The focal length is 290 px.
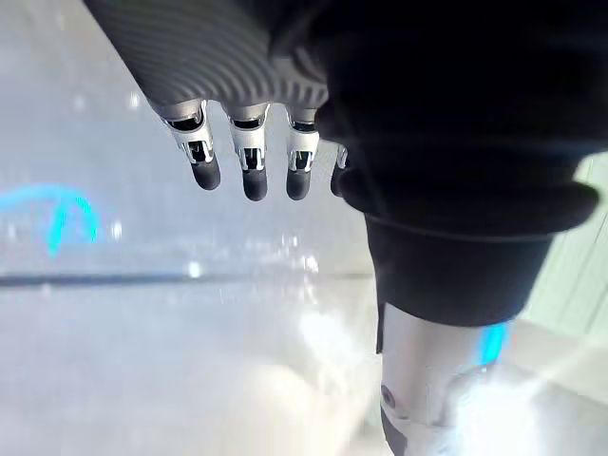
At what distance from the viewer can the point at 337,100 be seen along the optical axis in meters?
0.06

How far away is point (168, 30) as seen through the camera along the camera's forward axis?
0.215ft

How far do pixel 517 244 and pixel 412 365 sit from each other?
0.04 meters

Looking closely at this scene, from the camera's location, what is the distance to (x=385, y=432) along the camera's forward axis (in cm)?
10.4

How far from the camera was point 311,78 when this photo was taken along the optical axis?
0.255 ft

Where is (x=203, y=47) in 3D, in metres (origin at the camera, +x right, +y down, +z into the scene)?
(-0.026, -0.046, 0.070)

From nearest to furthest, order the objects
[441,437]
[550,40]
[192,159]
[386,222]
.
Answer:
[550,40] < [386,222] < [441,437] < [192,159]

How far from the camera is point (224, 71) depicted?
7.8cm

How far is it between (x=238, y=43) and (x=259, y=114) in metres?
0.07

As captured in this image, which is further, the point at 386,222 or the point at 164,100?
the point at 164,100

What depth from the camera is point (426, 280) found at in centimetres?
6.3

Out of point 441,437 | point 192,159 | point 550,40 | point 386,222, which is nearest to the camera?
point 550,40

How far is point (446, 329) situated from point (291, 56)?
0.246 feet

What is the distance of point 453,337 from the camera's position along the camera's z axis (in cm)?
6.8

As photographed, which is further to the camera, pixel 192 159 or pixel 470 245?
pixel 192 159

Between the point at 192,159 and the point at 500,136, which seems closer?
the point at 500,136

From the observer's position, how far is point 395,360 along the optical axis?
8.2 cm

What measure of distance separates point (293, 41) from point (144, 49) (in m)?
0.04

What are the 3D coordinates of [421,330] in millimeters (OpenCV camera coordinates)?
(27, 23, 71)

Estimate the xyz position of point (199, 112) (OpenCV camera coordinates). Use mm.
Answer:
(-45, -51, 116)

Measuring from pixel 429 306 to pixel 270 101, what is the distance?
78mm

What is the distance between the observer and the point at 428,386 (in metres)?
0.08

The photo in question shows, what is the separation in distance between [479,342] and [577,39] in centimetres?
6.2
